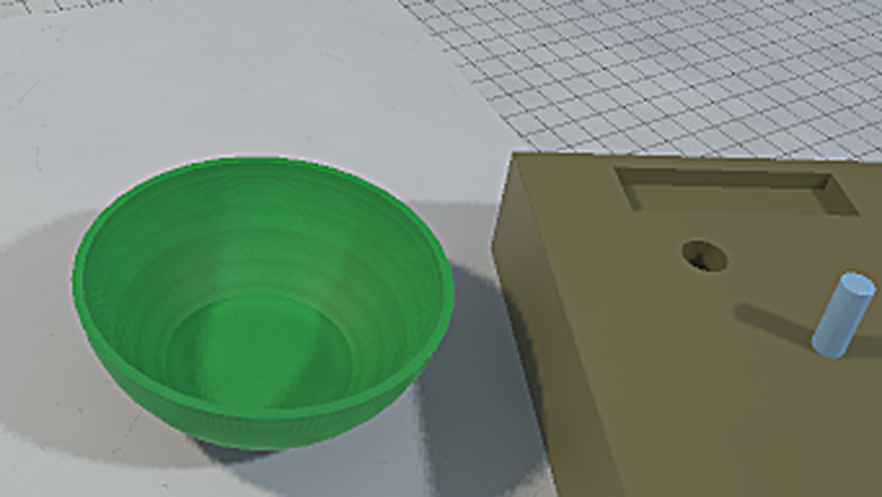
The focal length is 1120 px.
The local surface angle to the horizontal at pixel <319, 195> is 73 deg.
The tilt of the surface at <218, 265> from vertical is 43 deg.
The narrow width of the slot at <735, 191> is 0.023 meters.
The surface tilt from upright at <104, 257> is 17 deg.
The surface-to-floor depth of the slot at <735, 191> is 0.007 meters.
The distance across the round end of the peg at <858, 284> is 0.009 meters.
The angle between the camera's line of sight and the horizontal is 40 deg.
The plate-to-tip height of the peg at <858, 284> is 0.024 meters.
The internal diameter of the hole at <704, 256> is 0.015 meters.
